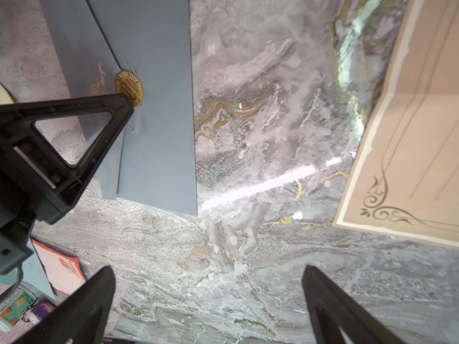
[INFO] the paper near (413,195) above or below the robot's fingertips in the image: above
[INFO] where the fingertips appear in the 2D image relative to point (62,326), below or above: above
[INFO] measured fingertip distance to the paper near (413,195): 140 millimetres
